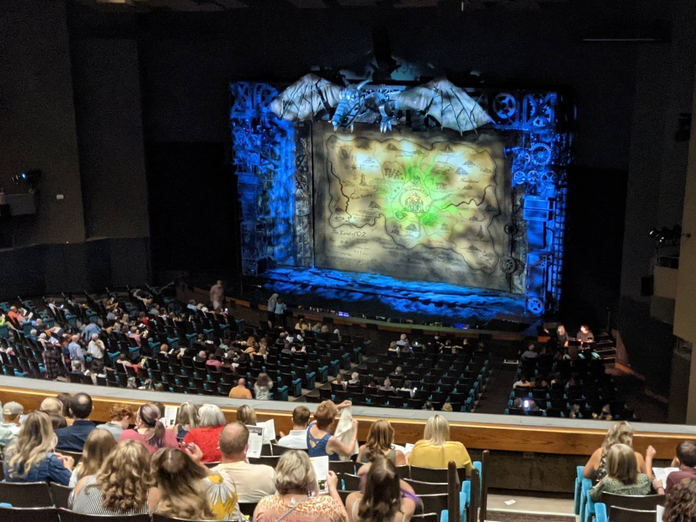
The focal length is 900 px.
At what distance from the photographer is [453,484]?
418 centimetres

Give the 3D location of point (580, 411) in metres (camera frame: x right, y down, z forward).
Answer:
(3.25, 2.11, 12.36)

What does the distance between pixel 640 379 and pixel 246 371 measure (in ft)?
23.6

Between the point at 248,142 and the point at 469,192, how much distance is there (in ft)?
18.3

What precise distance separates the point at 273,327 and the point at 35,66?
8.78 meters

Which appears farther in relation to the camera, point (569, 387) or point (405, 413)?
point (569, 387)

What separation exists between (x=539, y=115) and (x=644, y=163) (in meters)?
2.45

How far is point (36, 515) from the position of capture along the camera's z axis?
4319 mm

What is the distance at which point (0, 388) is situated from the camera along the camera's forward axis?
786 centimetres

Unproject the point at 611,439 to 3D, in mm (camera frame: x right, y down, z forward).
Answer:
(1570, 1064, 5220)

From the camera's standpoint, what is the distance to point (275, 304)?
65.1ft

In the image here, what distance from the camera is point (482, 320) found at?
1829 centimetres

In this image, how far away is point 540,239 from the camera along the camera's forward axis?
1823 cm

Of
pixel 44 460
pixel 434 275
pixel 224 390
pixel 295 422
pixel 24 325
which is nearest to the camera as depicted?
pixel 44 460

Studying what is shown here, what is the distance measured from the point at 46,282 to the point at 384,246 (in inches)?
310

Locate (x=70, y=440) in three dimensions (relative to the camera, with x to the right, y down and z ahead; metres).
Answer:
(-1.70, 1.10, 5.62)

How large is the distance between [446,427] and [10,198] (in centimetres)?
1703

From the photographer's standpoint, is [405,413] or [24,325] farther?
[24,325]

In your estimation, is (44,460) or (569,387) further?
(569,387)

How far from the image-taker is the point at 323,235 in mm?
21349

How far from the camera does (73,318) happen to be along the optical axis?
16681mm

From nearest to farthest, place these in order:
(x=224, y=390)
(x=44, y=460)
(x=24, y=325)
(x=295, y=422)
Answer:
(x=44, y=460), (x=295, y=422), (x=224, y=390), (x=24, y=325)

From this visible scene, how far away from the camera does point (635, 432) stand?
6394mm
